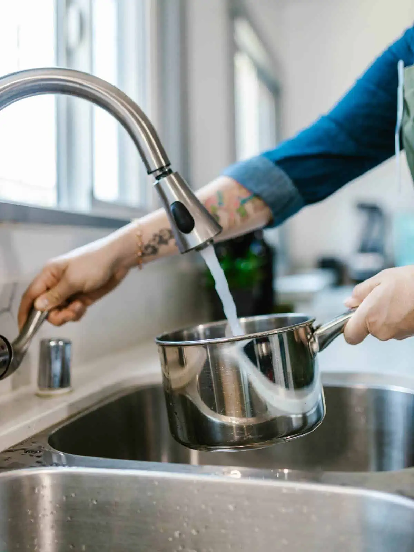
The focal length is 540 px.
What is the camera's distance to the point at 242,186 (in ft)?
2.85

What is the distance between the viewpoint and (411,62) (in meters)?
0.89

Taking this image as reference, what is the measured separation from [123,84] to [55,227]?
24.2 inches

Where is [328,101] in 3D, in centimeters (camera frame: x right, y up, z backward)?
(72, 103, -316)

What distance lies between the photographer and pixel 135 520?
44 centimetres

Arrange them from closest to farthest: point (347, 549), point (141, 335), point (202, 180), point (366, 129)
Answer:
point (347, 549) → point (366, 129) → point (141, 335) → point (202, 180)

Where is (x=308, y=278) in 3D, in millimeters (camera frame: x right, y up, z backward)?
(420, -11, -2209)

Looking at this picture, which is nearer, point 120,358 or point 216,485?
point 216,485

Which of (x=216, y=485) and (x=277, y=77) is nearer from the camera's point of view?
(x=216, y=485)

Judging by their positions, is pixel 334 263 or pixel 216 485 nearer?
pixel 216 485

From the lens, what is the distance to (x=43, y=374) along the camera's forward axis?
27.3 inches

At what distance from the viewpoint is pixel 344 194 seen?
10.4 ft

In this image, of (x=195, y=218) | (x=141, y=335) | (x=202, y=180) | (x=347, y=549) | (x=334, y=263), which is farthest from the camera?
(x=334, y=263)

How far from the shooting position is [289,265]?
3.25 m

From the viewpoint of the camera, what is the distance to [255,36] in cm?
248

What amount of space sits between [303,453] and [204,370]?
37cm

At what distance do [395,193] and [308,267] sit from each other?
0.65 metres

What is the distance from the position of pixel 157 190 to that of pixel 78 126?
0.60m

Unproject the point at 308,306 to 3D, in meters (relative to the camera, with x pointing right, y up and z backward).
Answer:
(0.33, -0.10, -1.74)

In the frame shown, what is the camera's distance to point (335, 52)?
314 centimetres

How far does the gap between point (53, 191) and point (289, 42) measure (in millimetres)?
2658

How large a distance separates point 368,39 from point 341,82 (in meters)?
0.27

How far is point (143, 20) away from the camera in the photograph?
1.35 m
